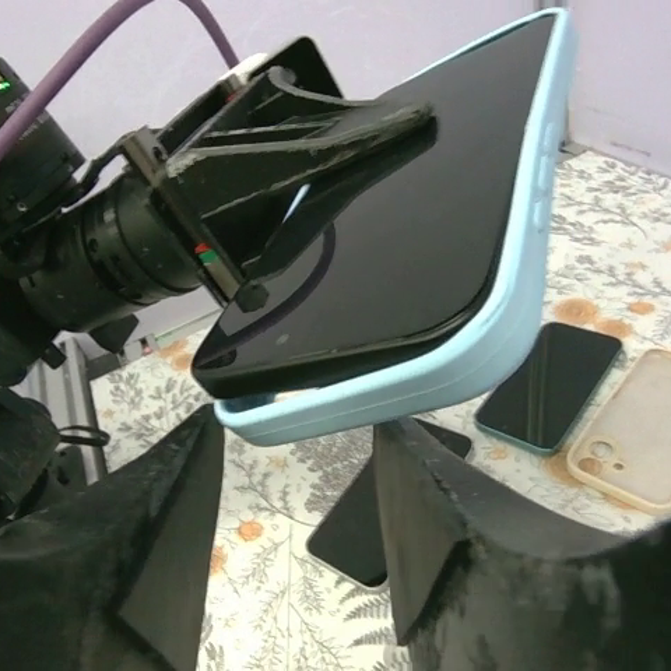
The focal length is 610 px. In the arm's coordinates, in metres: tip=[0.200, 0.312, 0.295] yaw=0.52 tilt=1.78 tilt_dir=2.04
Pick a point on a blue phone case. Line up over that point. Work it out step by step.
Blue phone case: pixel (436, 380)
Going straight down, the gripper lands at: (297, 416)
Offset right in the image ~ 0.033 m
Offset up in the image ~ -0.033 m (as if seen from straight overhead; perspective puts the point's pixel above the landing spot)
Image right, in the arm's axes = (cos(yaw), sin(yaw)) = (cos(0.52), sin(0.52)) = (0.868, 0.497)
Image up, in the arm's axes = (-sin(yaw), cos(yaw)) = (-0.497, 0.868)
Move = offset right * image right + offset up * image up = 0.033 * (0.868, 0.497) + (-0.033) * (-0.497, 0.868) = (0.045, -0.012) m
Goal = tip + move = (0.200, 0.312) + (0.045, -0.012) = (0.245, 0.300) m
Length of the move = sqrt(0.045**2 + (-0.012)**2) = 0.047 m
Already lined up (within 0.02 m)? 0.047 >= 0.02, so no
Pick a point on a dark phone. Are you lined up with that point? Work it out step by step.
Dark phone: pixel (345, 537)
Going straight down, the gripper lands at: (297, 416)
Offset right in the image ~ -0.042 m (as if seen from straight overhead; perspective puts the point's pixel right of the landing spot)
Offset up in the image ~ 0.156 m (as if seen from straight overhead; perspective puts the point's pixel below the landing spot)
Image right, in the arm's axes = (cos(yaw), sin(yaw)) = (cos(0.52), sin(0.52)) = (0.868, 0.497)
Image up, in the arm's axes = (-sin(yaw), cos(yaw)) = (-0.497, 0.868)
Move = offset right * image right + offset up * image up = -0.042 * (0.868, 0.497) + 0.156 * (-0.497, 0.868) = (-0.114, 0.115) m
Goal = tip + move = (0.200, 0.312) + (-0.114, 0.115) = (0.086, 0.427) m
Length of the move = sqrt((-0.114)**2 + 0.115**2) = 0.162 m
Lined up (within 0.02 m)? 0.162 >= 0.02, so no
